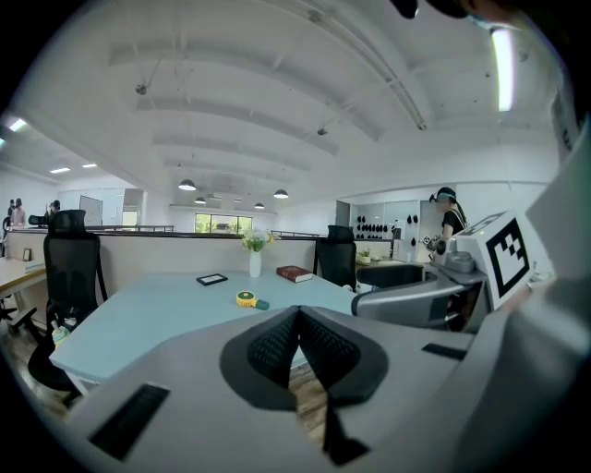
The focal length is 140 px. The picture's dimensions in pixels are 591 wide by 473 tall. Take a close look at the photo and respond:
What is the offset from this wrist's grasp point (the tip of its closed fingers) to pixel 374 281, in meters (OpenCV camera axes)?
(0.110, 0.013, 0.078)

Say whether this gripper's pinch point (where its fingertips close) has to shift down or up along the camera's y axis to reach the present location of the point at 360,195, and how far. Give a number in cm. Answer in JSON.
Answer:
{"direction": "up", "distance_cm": 119.8}

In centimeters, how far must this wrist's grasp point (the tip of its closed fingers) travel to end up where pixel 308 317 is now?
1.8

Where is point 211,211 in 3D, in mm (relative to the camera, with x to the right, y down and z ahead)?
(-3712, -1148, 5468)

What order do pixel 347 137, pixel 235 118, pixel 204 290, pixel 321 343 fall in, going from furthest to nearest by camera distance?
pixel 347 137
pixel 235 118
pixel 204 290
pixel 321 343

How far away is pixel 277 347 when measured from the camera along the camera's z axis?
7.2cm

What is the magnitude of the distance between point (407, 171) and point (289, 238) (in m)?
3.099

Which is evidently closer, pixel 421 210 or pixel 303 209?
pixel 421 210

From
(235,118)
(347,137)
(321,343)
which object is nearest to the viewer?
(321,343)

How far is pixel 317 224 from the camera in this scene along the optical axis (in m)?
5.077

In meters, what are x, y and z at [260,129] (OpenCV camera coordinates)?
(-0.923, -2.821, 3.053)

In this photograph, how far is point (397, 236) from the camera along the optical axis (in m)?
2.647

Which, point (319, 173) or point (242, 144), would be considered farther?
point (319, 173)

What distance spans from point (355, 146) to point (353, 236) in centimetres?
354.6

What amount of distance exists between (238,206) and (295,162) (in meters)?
3.235

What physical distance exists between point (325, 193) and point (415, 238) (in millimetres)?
3229

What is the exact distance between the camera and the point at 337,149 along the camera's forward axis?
12.546 ft

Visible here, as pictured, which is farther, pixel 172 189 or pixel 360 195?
pixel 172 189

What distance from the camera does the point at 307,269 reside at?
1.311 meters

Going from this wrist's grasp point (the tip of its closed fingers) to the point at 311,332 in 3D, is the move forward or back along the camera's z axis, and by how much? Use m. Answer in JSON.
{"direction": "back", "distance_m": 0.024}

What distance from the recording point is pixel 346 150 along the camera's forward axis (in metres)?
3.670

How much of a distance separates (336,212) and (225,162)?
4.347 m

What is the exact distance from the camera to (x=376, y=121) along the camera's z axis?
2341mm

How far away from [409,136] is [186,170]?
7.088 metres

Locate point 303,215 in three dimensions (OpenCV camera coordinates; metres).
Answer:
(0.290, -0.878, 5.572)

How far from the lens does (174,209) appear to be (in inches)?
189.38

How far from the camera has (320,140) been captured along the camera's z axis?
3.517 metres
